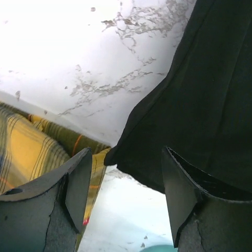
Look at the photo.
Q1. How far do the fingertips need to slide left or right to match up with the plaid shirt @ 15,147?
A1. That's 11.2 cm to the left.

Q2. How far in front of the end effector tip, along its axis, is the plaid shirt @ 15,147?
A2. 3.5 cm more.

